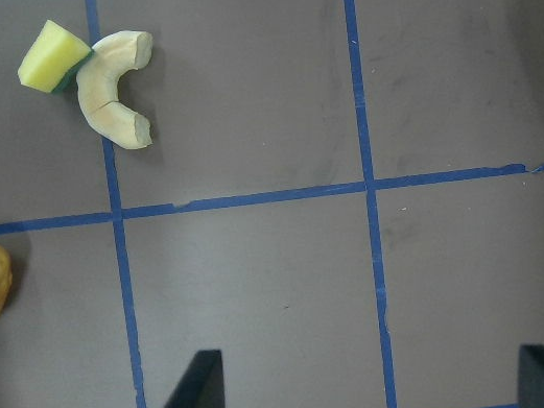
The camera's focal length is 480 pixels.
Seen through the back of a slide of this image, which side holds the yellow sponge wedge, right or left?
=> right
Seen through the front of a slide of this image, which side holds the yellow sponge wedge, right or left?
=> left
